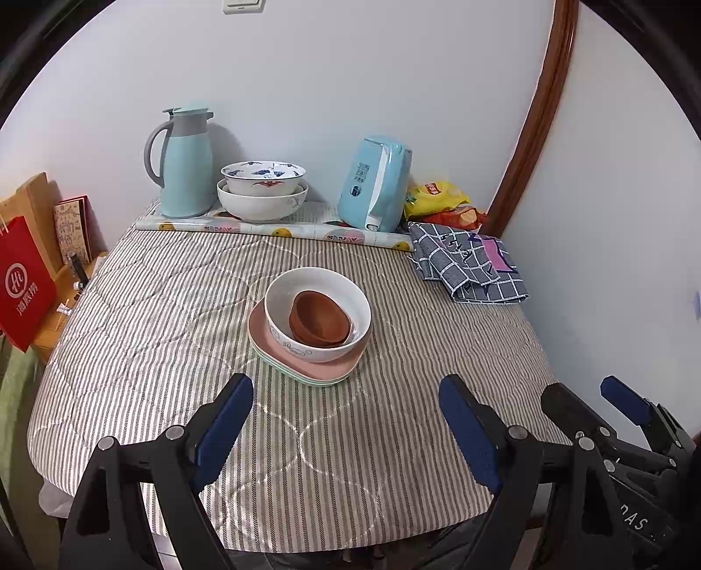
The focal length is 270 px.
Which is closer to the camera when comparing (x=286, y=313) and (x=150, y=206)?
(x=286, y=313)

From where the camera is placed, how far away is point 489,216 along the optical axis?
2.430ft

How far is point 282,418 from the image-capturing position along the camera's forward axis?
0.273 metres

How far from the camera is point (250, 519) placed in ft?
0.613

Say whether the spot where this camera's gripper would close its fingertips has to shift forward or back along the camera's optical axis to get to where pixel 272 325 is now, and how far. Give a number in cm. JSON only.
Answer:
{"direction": "forward", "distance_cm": 13.5}

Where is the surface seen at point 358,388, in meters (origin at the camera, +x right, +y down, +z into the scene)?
(0.015, 0.102, 0.320)

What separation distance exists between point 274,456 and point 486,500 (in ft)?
0.864

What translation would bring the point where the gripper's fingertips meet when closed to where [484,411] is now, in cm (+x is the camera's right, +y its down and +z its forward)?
(5.0, 0.4, -4.7)

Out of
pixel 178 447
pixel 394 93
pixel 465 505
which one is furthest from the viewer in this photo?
pixel 394 93

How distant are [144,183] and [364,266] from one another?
622 millimetres

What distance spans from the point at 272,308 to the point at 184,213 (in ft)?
1.247

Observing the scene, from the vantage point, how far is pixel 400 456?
0.877 feet

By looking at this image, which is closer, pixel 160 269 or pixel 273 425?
pixel 273 425

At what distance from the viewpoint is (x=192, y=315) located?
33.8 centimetres

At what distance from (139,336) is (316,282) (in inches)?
10.34

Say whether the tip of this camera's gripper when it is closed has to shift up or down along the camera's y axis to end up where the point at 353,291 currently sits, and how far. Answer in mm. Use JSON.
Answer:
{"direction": "up", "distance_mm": 51}

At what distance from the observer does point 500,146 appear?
22.99 inches

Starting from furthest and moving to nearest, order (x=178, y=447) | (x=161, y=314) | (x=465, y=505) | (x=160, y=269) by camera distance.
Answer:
1. (x=160, y=269)
2. (x=161, y=314)
3. (x=465, y=505)
4. (x=178, y=447)

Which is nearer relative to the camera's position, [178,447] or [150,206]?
[178,447]

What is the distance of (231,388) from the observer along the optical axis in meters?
0.098

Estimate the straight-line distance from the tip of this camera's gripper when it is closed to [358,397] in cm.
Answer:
19.5

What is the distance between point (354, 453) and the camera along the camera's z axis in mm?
262

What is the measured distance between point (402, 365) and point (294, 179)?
0.384m

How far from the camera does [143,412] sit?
0.740ft

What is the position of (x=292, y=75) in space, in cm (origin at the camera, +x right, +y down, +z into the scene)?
(-11.8, -50.3, 42.3)

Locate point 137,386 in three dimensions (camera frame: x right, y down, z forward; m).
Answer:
(-0.252, 0.099, 0.242)

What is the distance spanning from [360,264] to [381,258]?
0.056 m
